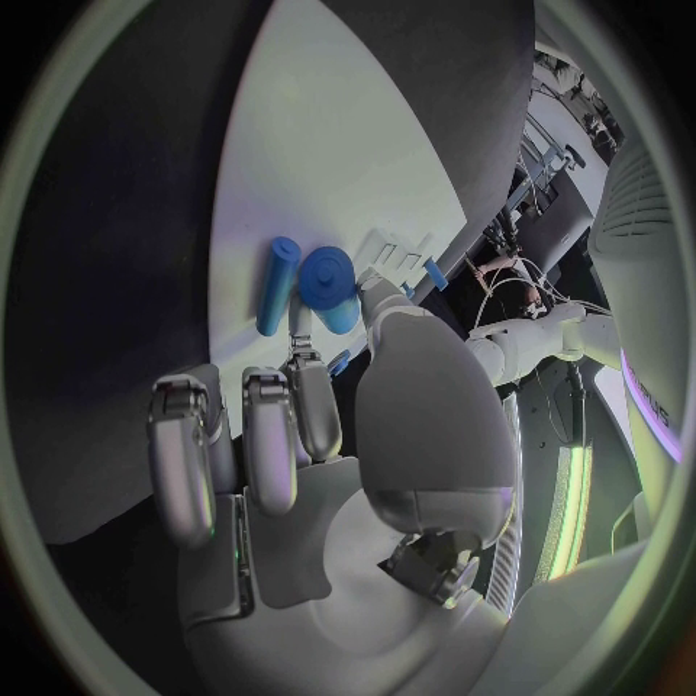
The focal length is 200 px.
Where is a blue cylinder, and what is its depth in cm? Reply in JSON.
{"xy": [283, 260], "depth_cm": 7.7}
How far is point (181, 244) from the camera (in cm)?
5.6
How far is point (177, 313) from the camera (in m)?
0.07
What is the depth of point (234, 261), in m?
0.07
